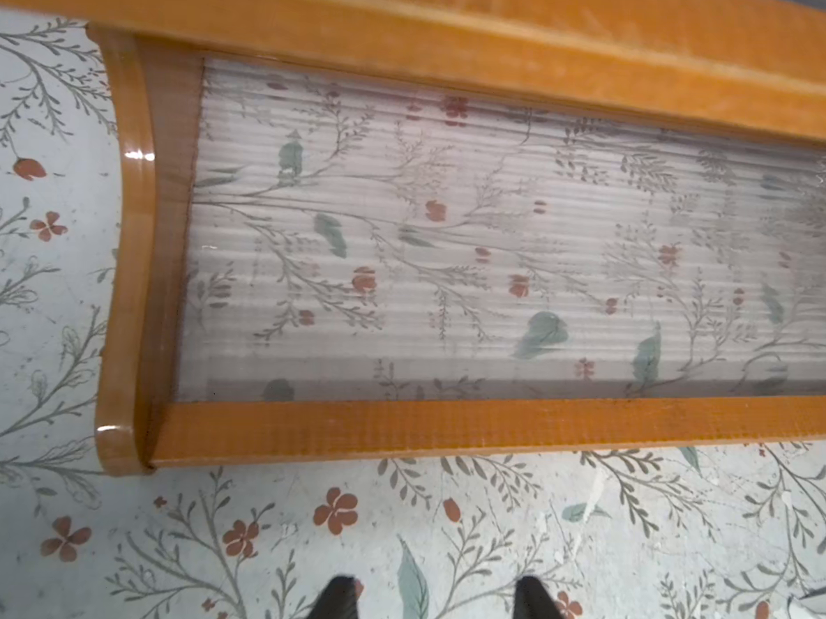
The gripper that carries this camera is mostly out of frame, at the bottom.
Query: wrist view, how much up or down to line the jaws with the lowest tier near column 559, row 265 in millimetres?
Result: 7 mm up
Query: What's the forward offset of the lowest tier near column 559, row 265 from the fingertips along the tool axis?
[A] 252 mm
[B] 371 mm
[C] 546 mm
[D] 172 mm
Result: D
Query: Give me the side offset to the lowest tier near column 559, row 265, measured from the fingertips.
[A] 67 mm right
[B] 67 mm left
Result: A
